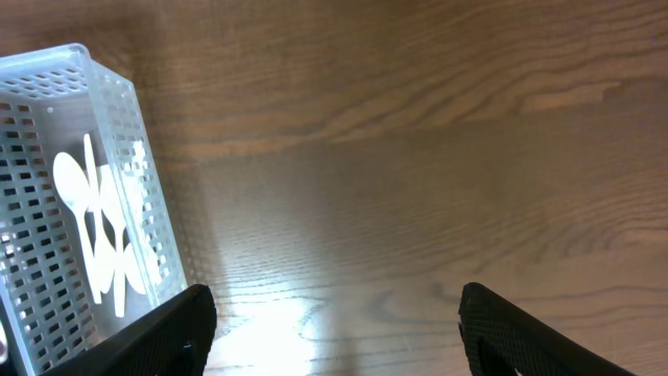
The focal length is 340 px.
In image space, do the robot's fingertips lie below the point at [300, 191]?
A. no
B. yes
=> B. yes
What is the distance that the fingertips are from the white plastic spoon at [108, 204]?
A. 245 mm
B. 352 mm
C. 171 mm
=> B. 352 mm
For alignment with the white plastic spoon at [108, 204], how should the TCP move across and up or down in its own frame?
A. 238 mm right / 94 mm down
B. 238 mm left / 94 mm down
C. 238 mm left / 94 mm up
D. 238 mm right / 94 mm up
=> B. 238 mm left / 94 mm down
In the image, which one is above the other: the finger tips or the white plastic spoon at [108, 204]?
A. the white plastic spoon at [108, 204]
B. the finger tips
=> A. the white plastic spoon at [108, 204]
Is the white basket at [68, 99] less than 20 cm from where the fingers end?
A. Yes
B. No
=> B. No
